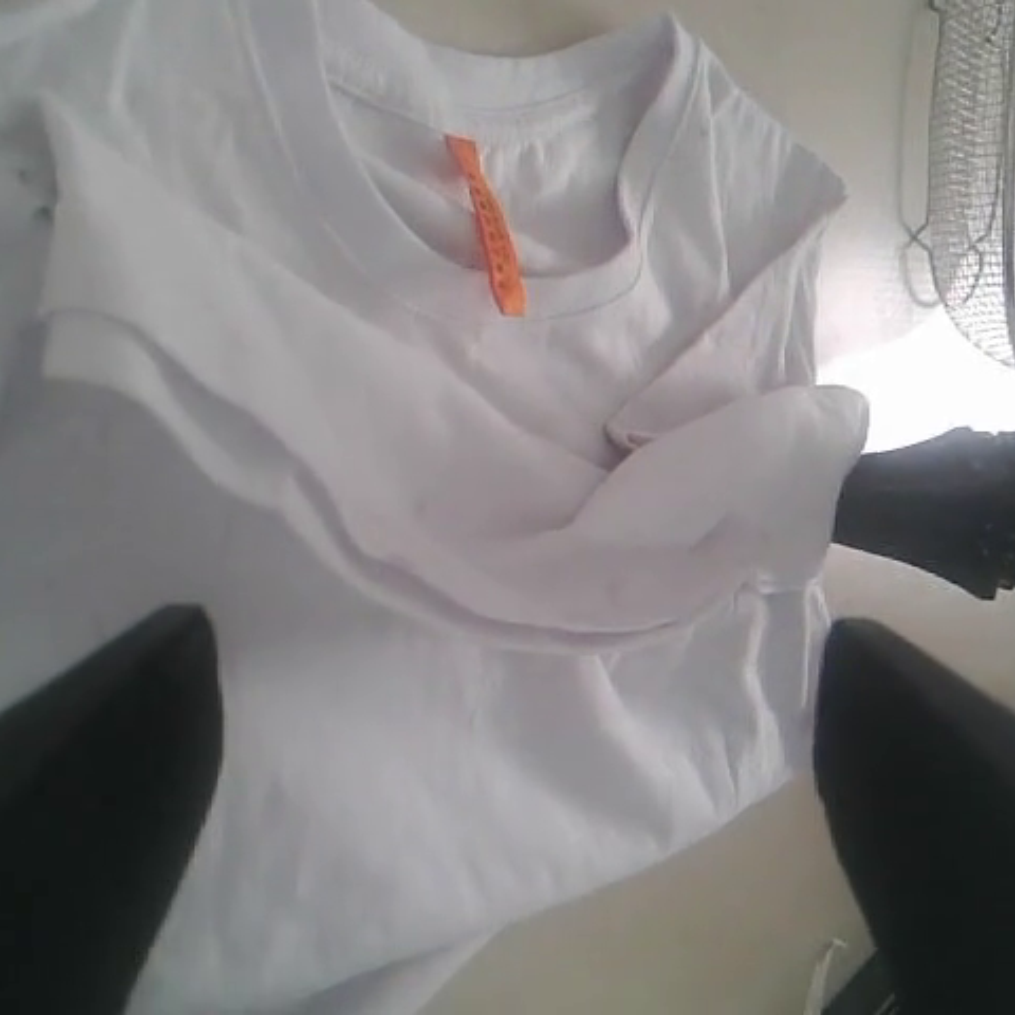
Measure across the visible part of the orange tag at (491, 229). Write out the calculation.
Physical size ≈ 5.4 cm
Opposite edges: (463, 138), (518, 315)
Size in pixels = √((518 − 463)² + (315 − 138)²) = 185 px
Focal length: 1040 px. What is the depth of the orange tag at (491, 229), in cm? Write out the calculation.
Distance from the camera = focal length × physical size / size in pixels = 1040 × 5.4 / 185 = 30.4 cm
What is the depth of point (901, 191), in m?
0.574
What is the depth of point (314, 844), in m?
0.290
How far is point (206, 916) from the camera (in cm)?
26.6
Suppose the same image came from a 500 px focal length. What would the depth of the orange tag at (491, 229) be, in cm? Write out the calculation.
Distance from the camera = focal length × physical size / size in pixels = 500 × 5.4 / 185 = 14.6 cm
